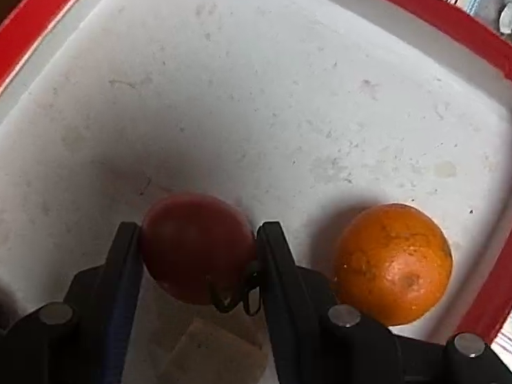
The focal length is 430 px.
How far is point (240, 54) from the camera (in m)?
0.163
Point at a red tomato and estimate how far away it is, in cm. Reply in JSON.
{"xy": [198, 254], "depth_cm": 10.5}
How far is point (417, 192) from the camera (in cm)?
13.0
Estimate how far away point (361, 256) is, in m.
0.104
